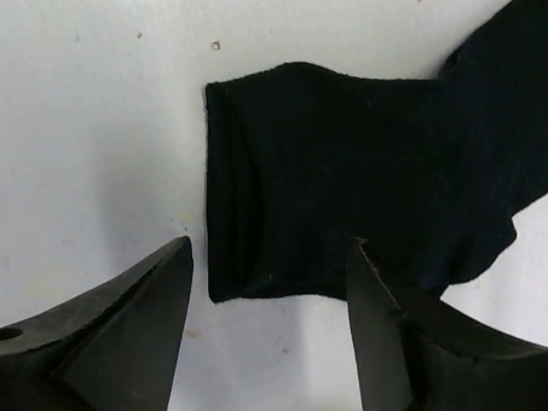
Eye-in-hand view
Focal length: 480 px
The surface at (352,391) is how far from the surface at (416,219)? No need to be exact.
The straight-line distance between the surface at (416,219) and the surface at (352,391) is 92 millimetres.

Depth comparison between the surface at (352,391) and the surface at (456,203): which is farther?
Given the surface at (352,391) and the surface at (456,203), the farther one from the lens is the surface at (352,391).

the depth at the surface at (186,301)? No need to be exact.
The surface at (186,301) sits 141 millimetres from the camera.

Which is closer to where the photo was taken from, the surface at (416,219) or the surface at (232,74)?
The nearer to the camera, of the surface at (416,219) and the surface at (232,74), is the surface at (232,74).

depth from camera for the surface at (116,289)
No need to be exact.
From where the picture was taken, the surface at (116,289) is about 102 millimetres away.

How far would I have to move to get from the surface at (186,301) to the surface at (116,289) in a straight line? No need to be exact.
Straight-line distance, the surface at (186,301) to the surface at (116,289): 41 millimetres.

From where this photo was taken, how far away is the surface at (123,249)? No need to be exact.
The distance between the lens and the surface at (123,249) is 160 millimetres.

